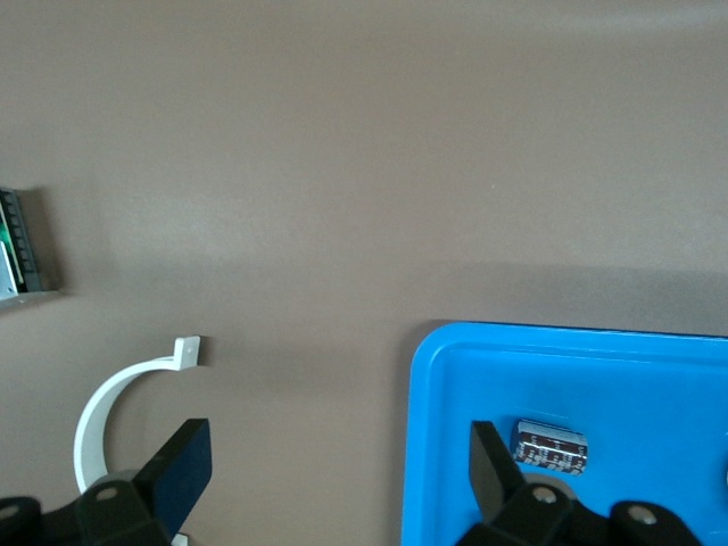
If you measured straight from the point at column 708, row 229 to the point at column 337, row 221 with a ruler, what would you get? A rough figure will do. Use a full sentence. The 3D distance between the point at column 708, row 229 and the point at column 337, row 221 comes to 270 mm.
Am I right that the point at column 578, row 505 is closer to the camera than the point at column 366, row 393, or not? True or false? true
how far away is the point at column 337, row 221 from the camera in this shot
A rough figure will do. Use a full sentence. The distance from the camera to the point at column 337, row 221 comes out to 347 mm.
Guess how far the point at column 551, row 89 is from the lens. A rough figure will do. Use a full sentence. From the lens, the point at column 551, row 89 is about 322 mm away.
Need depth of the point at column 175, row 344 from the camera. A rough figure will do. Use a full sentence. The z-distance from the camera to the point at column 175, row 344 is 343 mm.
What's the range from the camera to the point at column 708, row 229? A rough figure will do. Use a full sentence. From the lens, the point at column 708, row 229 is about 313 mm away.
